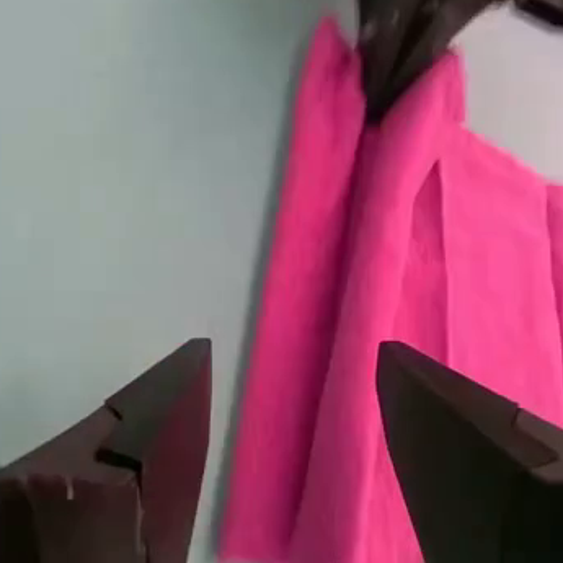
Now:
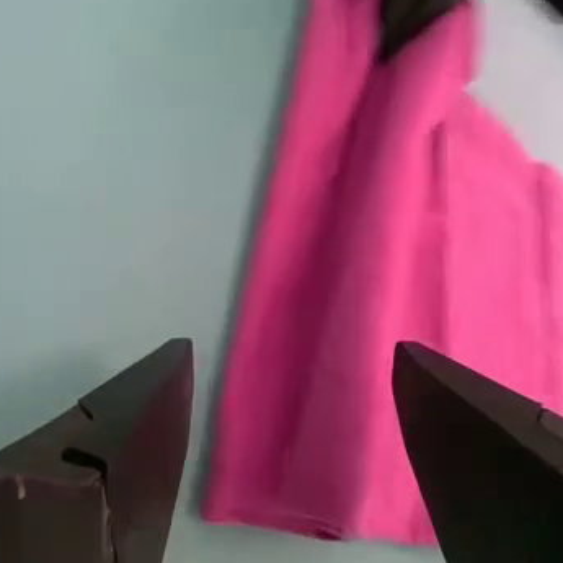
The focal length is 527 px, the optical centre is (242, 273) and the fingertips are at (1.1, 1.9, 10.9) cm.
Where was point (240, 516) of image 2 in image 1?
[251, 555]
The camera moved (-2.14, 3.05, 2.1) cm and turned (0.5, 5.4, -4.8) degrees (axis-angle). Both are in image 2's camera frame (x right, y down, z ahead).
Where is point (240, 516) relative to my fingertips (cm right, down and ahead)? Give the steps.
Match in image 1: (251, 555)
Lens distortion: small
Without the rotation = (251, 555) rotated by (-0.5, -5.4, 4.8) degrees = (177, 560)
Parallax in x = 177 - 240 = -63 px
Pixels from centre = 177 - 242 = -65 px
Depth = (focal length × move right - pixels from centre × move ahead) / parallax = (527 × (-2.14) - (-65) × 2.1) / (-63) = (-1127.78 - (-136.5)) / (-63) = -991.28 / (-63) = 15.7 cm
Right of the camera = (x - centre x) × depth / focal length = (240 - 242) × 15.7 / 527 = -0.1 cm
Down from the camera = (y - centre y) × depth / focal length = (516 - 273) × 15.7 / 527 = 7.2 cm
Offset = (right, down, depth) - fingertips = (-0.1, 7.2, 15.7) - (1.1, 1.9, 10.9) = (-1.2, 5.3, 4.8) cm
Between the fingers? no
